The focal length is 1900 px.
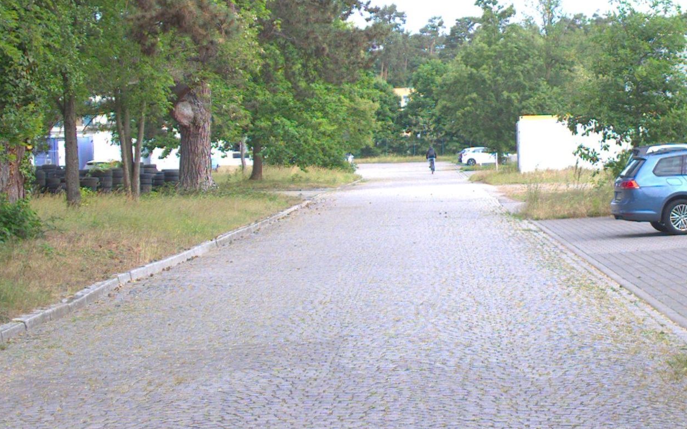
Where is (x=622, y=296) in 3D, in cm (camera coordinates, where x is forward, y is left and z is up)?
(2029, -300, -88)

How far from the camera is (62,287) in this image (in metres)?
21.2

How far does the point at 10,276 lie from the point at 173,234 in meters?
9.06

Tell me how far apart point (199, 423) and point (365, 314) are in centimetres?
707

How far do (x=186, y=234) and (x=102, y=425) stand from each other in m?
21.1

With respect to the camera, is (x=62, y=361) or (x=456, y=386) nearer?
(x=456, y=386)

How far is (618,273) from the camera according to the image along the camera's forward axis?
80.8 feet

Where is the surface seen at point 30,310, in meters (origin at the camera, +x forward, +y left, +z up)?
(18.48, 3.03, -0.93)

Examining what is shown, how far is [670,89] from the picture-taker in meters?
44.5

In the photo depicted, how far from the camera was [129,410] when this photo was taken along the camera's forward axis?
11.7 meters

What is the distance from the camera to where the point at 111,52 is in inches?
1631

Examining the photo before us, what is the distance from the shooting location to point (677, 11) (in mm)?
43591

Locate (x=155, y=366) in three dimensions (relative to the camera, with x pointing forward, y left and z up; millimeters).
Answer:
(14045, 1389, -1112)

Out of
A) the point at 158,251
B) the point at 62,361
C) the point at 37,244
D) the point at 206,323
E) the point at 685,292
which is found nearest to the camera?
the point at 62,361

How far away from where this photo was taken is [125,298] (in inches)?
863

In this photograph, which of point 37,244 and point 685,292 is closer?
point 685,292

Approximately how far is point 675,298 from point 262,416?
9974mm

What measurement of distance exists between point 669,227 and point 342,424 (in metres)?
25.3

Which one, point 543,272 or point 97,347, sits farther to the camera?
point 543,272

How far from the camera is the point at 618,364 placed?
13.6 metres

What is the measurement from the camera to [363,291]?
68.5ft

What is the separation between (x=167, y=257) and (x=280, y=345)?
40.6 feet

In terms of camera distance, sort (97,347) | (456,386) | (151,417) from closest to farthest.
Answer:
1. (151,417)
2. (456,386)
3. (97,347)
